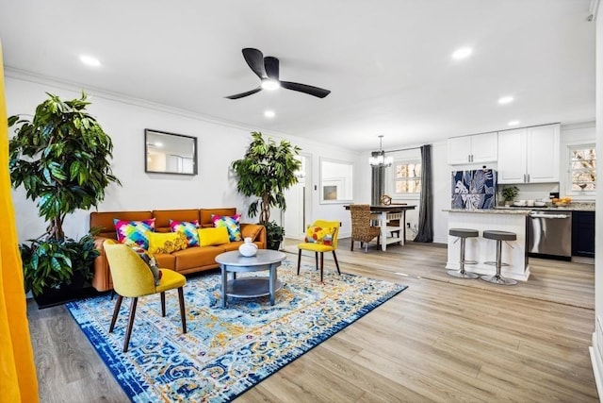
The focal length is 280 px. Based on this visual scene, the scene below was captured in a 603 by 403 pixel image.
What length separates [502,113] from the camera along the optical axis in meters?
4.85

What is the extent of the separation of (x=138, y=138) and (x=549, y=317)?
5440mm

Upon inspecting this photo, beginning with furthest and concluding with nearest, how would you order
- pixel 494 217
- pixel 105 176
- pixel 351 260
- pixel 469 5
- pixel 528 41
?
pixel 351 260
pixel 494 217
pixel 105 176
pixel 528 41
pixel 469 5

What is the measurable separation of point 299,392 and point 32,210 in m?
3.72

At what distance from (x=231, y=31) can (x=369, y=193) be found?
6.66m

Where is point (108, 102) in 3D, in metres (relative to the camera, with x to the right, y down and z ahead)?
(-2.68, -1.37, 3.94)

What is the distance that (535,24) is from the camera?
7.81ft

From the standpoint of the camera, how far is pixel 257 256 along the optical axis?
3.20 m

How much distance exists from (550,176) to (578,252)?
4.93 feet

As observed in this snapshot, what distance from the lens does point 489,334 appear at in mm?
2404

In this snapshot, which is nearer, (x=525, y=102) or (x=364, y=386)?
(x=364, y=386)

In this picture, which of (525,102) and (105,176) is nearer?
(105,176)

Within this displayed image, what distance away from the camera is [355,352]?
2.13m

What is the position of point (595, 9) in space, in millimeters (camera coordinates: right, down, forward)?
(2203, -1431, 2121)

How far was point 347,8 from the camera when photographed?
2.20 metres

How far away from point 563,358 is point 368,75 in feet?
10.4

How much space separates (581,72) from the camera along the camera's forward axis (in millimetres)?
3252

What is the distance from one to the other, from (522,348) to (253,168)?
13.8 feet

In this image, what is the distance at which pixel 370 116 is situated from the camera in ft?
16.6

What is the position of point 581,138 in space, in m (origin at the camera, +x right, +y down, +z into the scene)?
(5.45, -1.23, 5.52)

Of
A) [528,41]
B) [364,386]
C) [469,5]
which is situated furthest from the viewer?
[528,41]

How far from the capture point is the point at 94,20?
7.73ft
